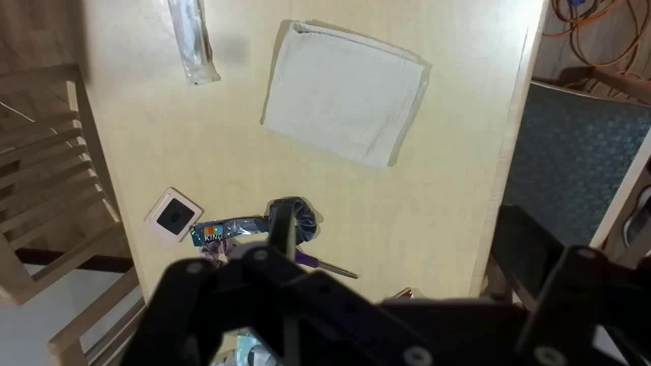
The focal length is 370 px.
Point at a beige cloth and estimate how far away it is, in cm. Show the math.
Location: (349, 82)
Edges: (275, 67), (413, 118)
Apparent size = √((413 − 275)² + (118 − 67)²) = 147 px
True size ≈ 23.4 cm
Distance = focal length × true size / apparent size = 370 × 23.4 / 147 = 58.9 cm
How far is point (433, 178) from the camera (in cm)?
65.1
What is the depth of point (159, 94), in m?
0.657
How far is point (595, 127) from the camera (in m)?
0.853
